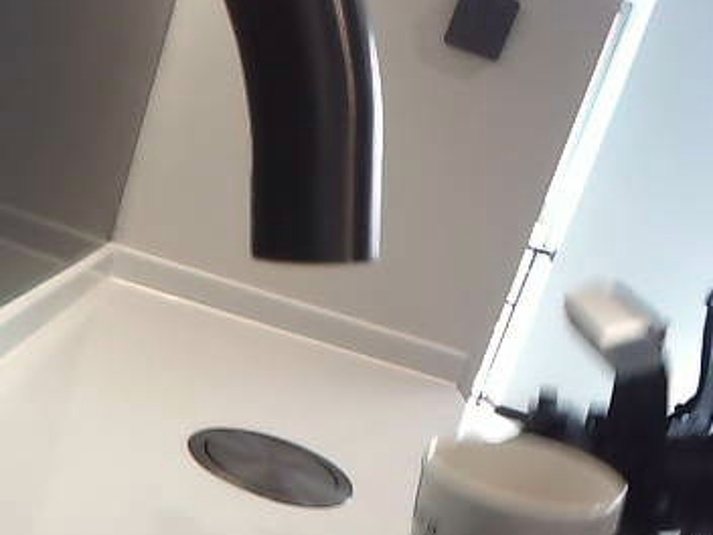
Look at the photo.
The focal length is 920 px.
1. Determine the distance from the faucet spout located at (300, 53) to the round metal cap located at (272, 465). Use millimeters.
771 mm
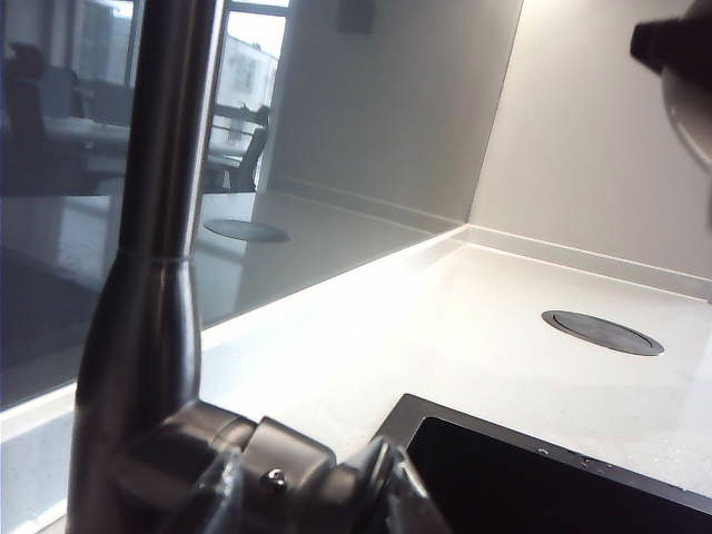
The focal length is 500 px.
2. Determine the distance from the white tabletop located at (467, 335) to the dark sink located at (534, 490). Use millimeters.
273 mm
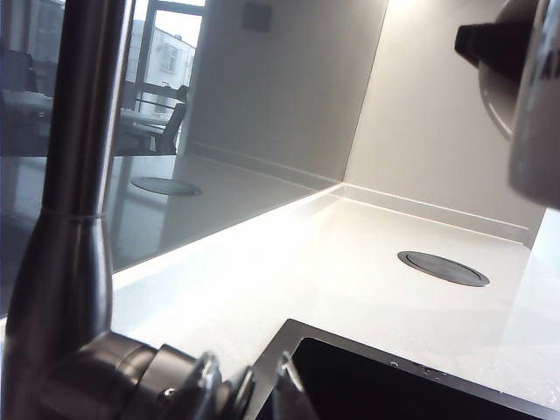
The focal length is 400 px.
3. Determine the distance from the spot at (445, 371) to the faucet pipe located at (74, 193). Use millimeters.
371 mm
